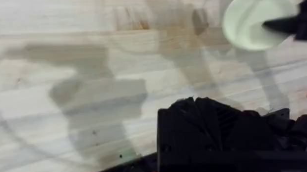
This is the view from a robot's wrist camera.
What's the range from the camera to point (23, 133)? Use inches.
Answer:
12.3 inches
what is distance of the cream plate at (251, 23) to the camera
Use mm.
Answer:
344 millimetres
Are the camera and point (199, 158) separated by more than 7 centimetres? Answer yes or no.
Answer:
Yes
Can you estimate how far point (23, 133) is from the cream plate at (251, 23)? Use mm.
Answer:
463 millimetres
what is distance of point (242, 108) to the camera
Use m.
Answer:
0.546 metres
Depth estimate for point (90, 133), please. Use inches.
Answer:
14.3 inches
